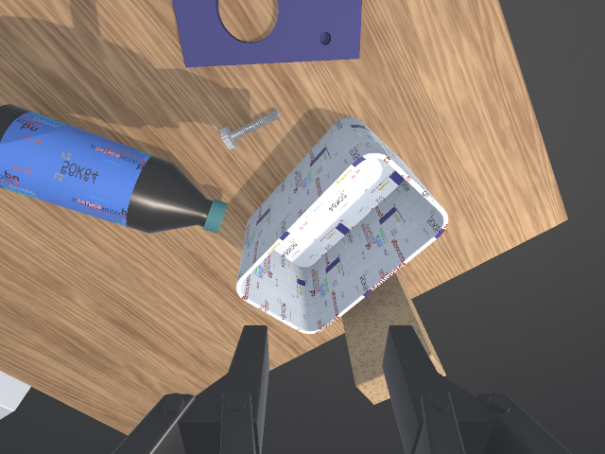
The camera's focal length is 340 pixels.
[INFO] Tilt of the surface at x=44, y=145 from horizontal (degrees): 48
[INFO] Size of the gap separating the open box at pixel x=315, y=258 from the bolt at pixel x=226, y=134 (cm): 4.2
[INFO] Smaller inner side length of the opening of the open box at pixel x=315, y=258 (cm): 8.8
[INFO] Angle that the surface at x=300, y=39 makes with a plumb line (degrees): 90
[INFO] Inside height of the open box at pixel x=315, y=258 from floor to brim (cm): 9.4
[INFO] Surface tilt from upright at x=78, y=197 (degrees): 84
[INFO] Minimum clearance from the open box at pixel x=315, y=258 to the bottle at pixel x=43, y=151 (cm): 2.6
